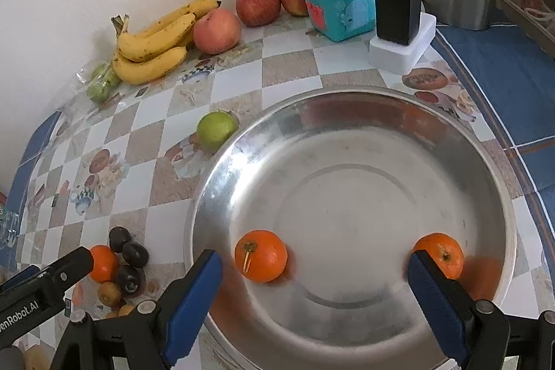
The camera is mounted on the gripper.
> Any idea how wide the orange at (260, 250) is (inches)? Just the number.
1.4
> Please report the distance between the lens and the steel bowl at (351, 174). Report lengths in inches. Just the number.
8.4
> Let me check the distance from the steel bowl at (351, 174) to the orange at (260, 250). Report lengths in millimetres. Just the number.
95
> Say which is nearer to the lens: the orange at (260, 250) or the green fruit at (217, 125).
orange
